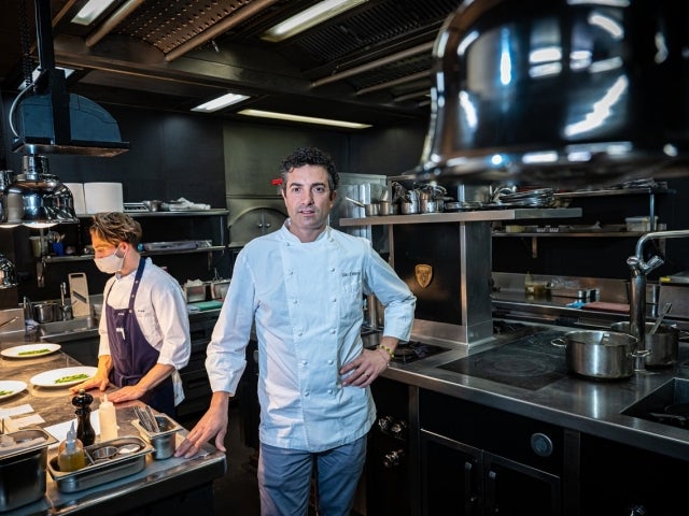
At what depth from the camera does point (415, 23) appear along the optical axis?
345 centimetres

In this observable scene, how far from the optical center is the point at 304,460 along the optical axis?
6.66ft

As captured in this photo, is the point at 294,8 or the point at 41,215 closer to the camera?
the point at 41,215

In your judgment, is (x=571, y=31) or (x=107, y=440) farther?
(x=107, y=440)

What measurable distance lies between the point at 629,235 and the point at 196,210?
4.41 meters

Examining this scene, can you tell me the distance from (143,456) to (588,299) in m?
4.74

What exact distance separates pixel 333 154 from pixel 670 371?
5412 mm

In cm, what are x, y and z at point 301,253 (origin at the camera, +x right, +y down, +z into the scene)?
(-18, -2, 211)

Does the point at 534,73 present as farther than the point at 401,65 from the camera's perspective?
No

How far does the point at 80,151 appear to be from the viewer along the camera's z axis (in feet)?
7.04

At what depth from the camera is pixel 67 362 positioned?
304 centimetres

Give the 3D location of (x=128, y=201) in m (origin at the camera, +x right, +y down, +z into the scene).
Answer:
(-2.35, -0.61, 5.45)

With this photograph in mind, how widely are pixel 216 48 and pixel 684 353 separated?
3710mm

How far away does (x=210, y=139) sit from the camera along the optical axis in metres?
6.04

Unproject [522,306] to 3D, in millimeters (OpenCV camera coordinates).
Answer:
(1812, 499, 5241)

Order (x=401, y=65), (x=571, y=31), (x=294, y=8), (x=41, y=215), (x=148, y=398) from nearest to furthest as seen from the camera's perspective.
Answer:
(x=571, y=31) < (x=41, y=215) < (x=148, y=398) < (x=294, y=8) < (x=401, y=65)

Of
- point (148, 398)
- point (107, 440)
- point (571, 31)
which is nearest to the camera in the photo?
point (571, 31)

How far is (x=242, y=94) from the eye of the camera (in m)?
4.65

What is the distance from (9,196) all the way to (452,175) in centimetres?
233

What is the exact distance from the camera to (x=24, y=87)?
6.82ft

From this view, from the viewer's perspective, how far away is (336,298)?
2098 millimetres

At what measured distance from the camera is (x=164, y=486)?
5.23 feet

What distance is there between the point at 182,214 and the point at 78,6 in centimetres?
279
